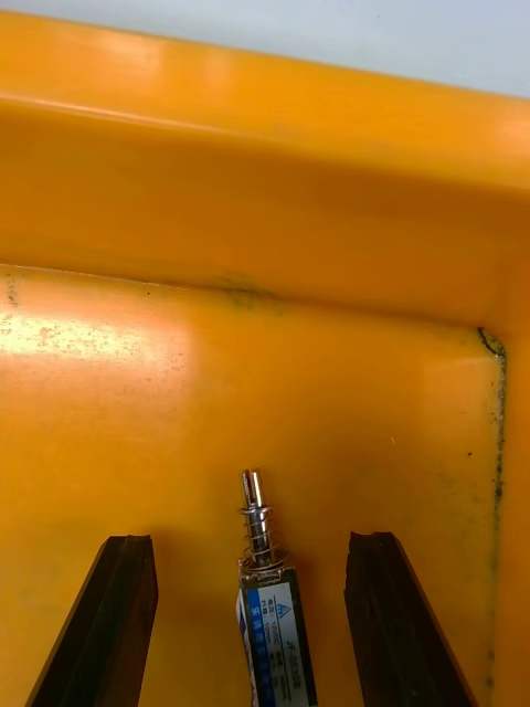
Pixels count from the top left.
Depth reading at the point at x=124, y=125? 2.4 in
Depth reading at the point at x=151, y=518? 4.5 in
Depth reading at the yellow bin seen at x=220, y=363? 4.8 in
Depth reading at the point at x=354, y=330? 5.0 in
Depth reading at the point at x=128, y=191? 3.0 in
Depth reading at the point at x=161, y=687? 4.2 in
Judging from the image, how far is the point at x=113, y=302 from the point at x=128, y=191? 2.0 in
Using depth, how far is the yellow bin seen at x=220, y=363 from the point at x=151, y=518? 1.8 in
